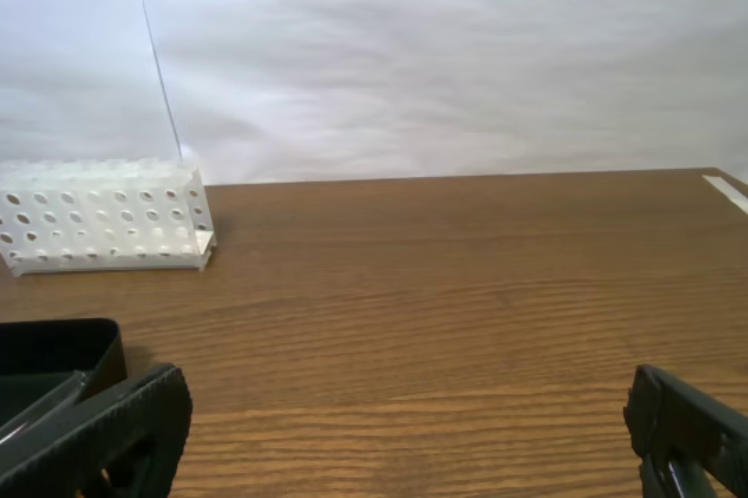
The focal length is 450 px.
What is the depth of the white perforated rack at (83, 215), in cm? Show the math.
Real size ≈ 10.3 cm
Edges: (88, 160), (92, 268)
Apparent size = √((92 - 88)² + (268 - 160)²) = 108 px
Distance = focal length · real size / apparent size = 450 · 10.3 / 108 = 42.9 cm
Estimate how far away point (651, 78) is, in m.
0.61
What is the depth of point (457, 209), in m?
0.56
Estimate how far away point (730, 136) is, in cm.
67.7
